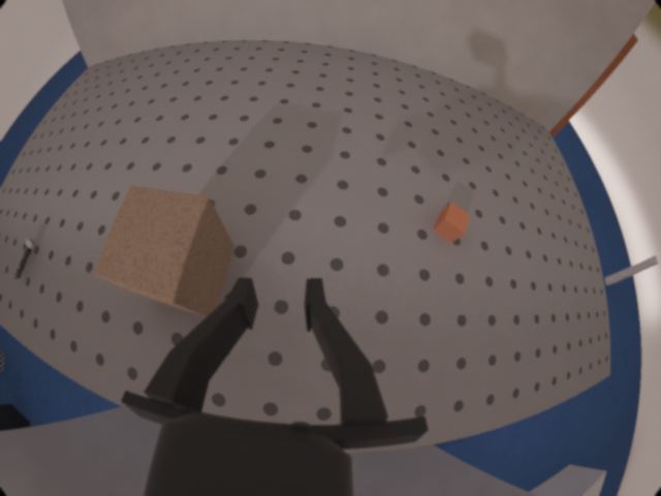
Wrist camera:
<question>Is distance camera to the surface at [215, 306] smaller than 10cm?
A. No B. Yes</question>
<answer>A.</answer>
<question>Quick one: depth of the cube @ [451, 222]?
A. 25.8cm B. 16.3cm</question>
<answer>A.</answer>
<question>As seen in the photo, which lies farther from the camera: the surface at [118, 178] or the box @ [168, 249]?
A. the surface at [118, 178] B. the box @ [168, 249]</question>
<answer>A.</answer>
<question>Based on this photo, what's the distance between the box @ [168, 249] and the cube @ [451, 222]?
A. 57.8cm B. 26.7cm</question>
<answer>B.</answer>
